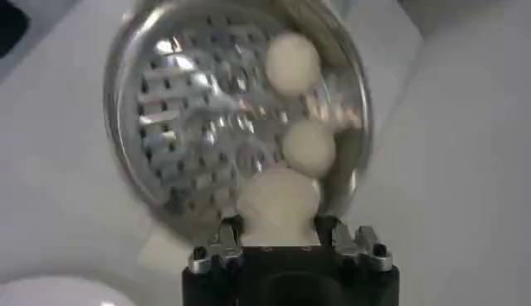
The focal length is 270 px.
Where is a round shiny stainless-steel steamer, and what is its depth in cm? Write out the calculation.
Position in the image: (200, 118)
Opposite edges: (109, 134), (365, 83)
Apparent span = √((365 − 109)² + (134 − 83)²) = 261 px
Actual span ≈ 29.4 cm
Depth = focal length × actual span ÷ apparent span = 270 × 29.4 ÷ 261 = 30.4 cm
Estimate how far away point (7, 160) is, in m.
0.354
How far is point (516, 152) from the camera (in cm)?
37.7
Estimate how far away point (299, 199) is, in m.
0.189
